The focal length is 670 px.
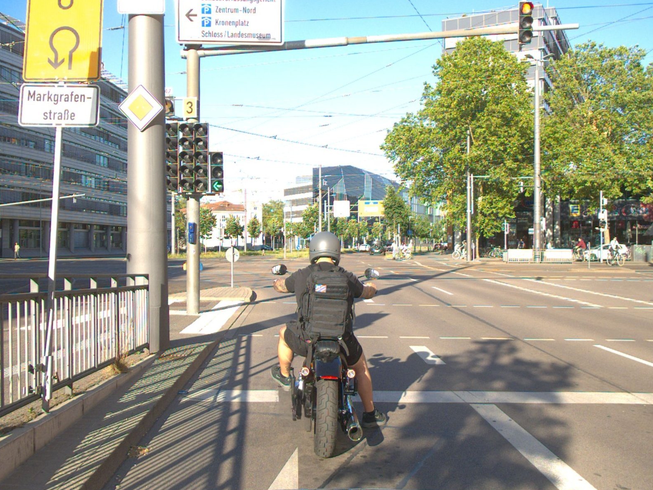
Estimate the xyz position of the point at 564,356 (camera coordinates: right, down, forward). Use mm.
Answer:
(3356, 1490, 9486)

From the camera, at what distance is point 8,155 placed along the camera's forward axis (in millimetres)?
73570

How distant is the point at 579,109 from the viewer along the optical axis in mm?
63810

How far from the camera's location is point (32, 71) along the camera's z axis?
5.12 m

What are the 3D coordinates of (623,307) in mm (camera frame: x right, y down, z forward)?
(7595, 1513, 17260)

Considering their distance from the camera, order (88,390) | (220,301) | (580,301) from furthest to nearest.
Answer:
(580,301)
(220,301)
(88,390)

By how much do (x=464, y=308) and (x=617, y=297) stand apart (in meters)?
6.31

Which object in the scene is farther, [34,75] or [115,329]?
[115,329]

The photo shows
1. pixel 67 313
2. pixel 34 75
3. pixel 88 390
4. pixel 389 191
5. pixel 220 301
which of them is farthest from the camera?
pixel 389 191

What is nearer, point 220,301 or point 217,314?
point 217,314

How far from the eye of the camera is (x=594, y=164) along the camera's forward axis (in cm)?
5987

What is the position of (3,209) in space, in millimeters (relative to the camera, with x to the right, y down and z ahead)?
(-35517, -3669, 73029)

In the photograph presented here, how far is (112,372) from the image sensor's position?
670 centimetres

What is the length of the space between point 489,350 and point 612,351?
1823 millimetres

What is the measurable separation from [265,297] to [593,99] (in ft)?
180

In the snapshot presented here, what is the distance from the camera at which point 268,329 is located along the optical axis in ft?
38.3

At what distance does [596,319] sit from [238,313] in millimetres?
7598

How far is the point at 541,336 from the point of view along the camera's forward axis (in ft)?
37.6

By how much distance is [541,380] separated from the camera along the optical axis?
7.71 meters

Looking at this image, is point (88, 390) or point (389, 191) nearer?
point (88, 390)

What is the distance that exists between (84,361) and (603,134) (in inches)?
2534

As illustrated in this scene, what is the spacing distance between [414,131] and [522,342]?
53.8m

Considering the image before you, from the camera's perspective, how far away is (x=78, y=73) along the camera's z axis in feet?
17.0
